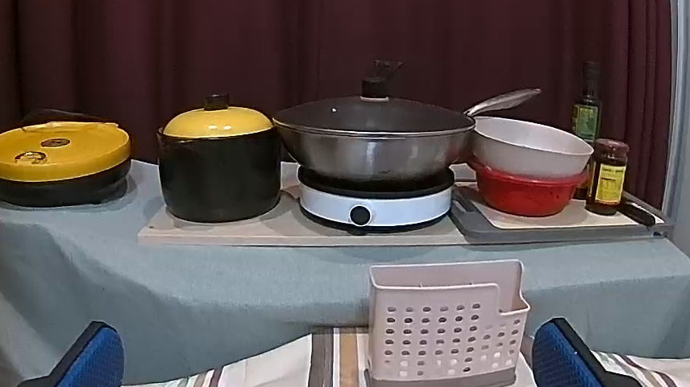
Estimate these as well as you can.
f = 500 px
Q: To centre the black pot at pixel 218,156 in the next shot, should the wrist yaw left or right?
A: left
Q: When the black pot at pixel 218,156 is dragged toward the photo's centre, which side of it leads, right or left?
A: right
